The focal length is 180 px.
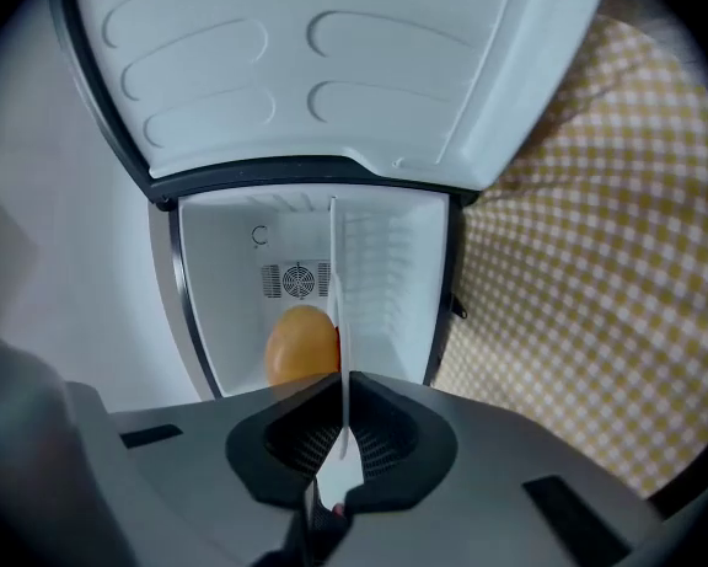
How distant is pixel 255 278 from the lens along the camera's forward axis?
1.490 ft

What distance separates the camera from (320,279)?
47.8 cm

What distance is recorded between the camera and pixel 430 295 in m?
0.332

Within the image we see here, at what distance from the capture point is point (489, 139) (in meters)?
0.141

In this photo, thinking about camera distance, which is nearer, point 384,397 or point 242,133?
point 384,397

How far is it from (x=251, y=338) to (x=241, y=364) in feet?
0.268

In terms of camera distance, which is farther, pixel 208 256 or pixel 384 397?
pixel 208 256

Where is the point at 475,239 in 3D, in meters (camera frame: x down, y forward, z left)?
(-0.073, 0.272, -0.200)

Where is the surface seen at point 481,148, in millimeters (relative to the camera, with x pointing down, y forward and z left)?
(-148, 154, -140)

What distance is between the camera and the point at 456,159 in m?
0.172

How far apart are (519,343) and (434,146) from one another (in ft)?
0.863

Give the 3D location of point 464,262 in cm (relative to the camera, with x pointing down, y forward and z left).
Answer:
(-3.7, 30.3, -19.7)

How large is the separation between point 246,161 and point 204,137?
0.169ft

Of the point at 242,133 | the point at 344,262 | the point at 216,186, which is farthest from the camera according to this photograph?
the point at 344,262

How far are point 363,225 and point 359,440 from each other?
1.426 feet

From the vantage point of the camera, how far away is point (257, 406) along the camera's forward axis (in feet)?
0.206

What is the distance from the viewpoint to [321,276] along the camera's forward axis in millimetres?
476

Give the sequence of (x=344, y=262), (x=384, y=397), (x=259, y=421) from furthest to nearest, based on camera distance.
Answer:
(x=344, y=262) > (x=384, y=397) > (x=259, y=421)

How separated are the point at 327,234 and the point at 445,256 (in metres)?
0.281

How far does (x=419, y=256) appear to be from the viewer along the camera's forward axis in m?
0.363

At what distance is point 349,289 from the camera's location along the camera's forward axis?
0.501 meters

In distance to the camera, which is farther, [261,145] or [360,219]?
[360,219]

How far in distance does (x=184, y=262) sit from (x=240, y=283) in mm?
181
